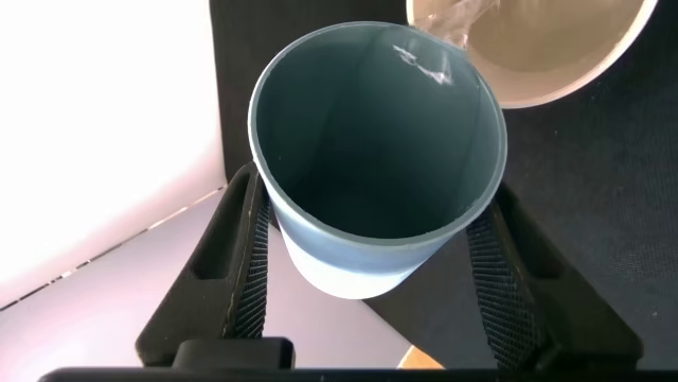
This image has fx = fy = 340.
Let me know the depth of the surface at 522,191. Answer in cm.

Approx. 25.3 centimeters

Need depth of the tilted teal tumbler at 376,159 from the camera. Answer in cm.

Approx. 15.3 centimeters

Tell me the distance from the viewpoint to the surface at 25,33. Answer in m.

Approx. 0.294 meters

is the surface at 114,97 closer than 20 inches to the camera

Yep

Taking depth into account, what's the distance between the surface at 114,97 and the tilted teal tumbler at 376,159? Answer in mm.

Approx. 358 millimeters

